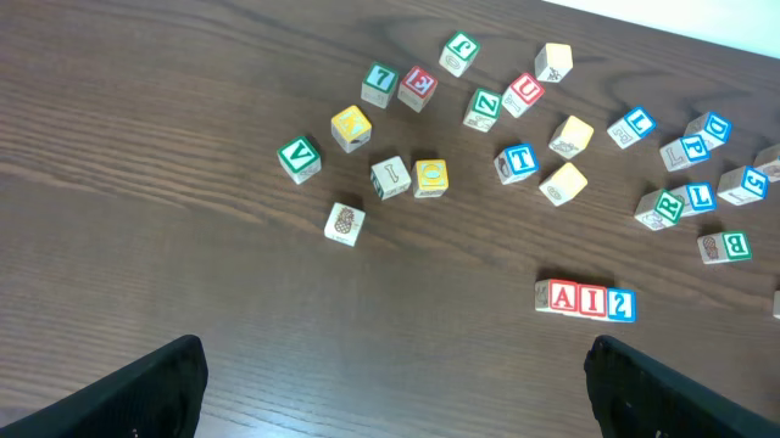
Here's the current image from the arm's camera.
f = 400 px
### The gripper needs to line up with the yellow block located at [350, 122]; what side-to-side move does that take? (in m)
Should be 0.04 m left.

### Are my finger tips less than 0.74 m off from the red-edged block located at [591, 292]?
Yes

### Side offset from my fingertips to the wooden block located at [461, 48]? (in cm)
7 cm right to line up with the wooden block located at [461, 48].

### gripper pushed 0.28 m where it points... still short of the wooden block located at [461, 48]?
Yes

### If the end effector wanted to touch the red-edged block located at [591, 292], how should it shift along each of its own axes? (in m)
In the end effector's frame, the offset from the fingertips to the red-edged block located at [591, 292] is 0.19 m right, 0.16 m down and 0.24 m forward.

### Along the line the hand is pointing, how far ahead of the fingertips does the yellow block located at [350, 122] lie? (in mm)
323 mm from the fingertips.

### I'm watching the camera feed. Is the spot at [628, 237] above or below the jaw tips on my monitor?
In the picture, the spot at [628, 237] is above the jaw tips.

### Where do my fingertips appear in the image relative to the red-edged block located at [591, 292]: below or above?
In the image, the fingertips are below the red-edged block located at [591, 292].

